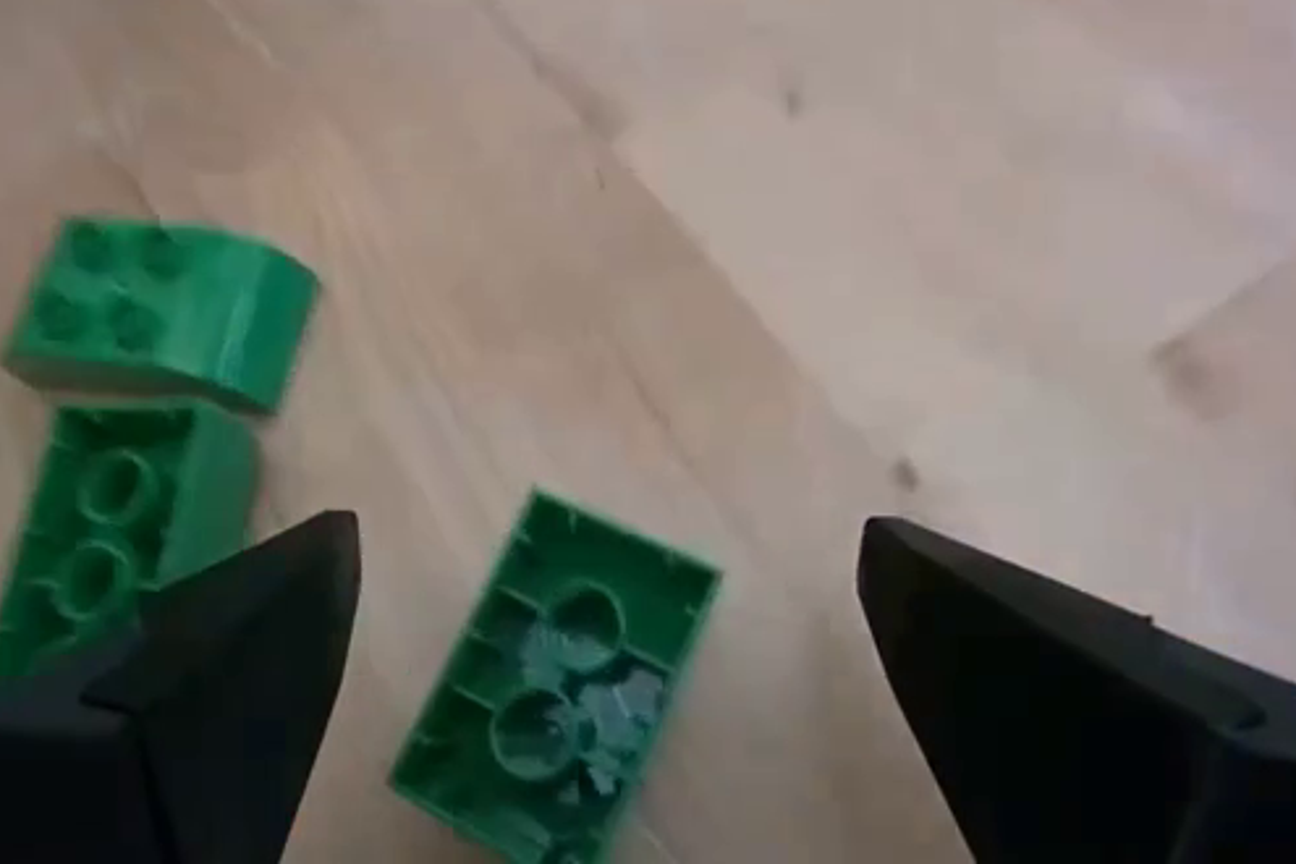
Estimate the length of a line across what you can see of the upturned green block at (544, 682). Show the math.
Actual size ≈ 3.2 cm
Endpoints: (460, 643), (659, 736)
Apparent size = √((659 − 460)² + (736 − 643)²) = 220 px
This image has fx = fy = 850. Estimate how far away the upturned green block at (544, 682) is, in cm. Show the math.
Depth = focal length × actual size / apparent size = 850 × 3.2 / 220 = 12.4 cm
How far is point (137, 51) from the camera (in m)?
0.223
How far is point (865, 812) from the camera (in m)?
0.127
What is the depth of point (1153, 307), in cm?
14.9
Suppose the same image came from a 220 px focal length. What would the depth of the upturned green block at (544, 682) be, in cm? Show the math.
Depth = focal length × actual size / apparent size = 220 × 3.2 / 220 = 3.2 cm
